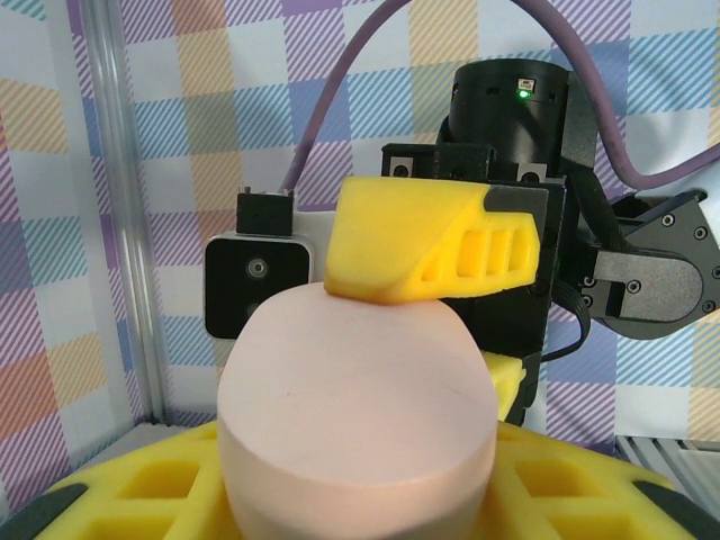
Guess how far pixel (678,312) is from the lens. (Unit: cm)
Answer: 20.0
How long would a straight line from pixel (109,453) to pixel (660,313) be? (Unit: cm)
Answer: 71.2
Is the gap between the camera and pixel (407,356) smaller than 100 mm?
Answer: yes
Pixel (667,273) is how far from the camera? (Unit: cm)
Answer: 19.7
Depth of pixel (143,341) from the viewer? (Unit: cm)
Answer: 75.0
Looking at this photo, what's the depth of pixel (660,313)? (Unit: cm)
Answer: 20.1
